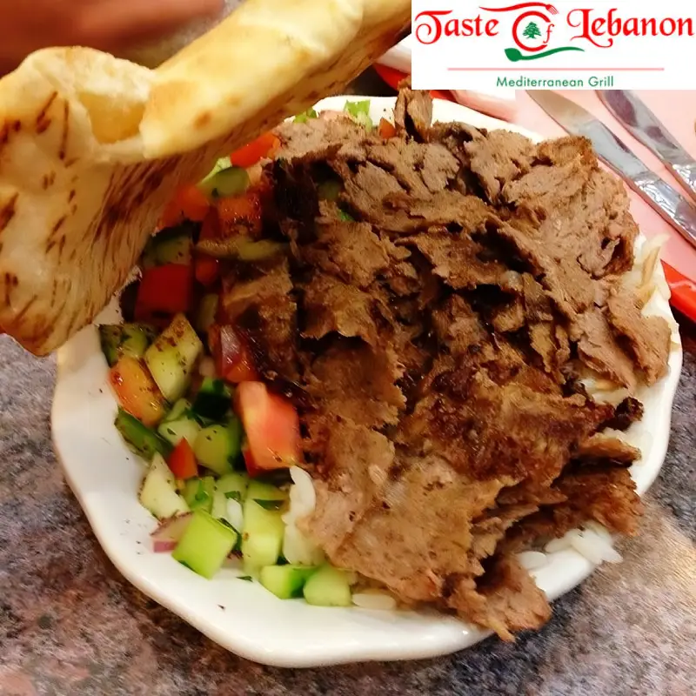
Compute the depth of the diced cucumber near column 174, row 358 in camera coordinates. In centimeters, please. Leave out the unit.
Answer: 47.3
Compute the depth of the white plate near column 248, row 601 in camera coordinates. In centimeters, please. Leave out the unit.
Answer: 41.4
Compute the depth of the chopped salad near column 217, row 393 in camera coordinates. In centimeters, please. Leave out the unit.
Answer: 46.7
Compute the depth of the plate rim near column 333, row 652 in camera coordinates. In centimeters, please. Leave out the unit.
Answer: 39.7
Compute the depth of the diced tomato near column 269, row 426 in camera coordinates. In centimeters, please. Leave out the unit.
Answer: 45.0
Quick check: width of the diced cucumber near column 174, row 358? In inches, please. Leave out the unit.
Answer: 0.8
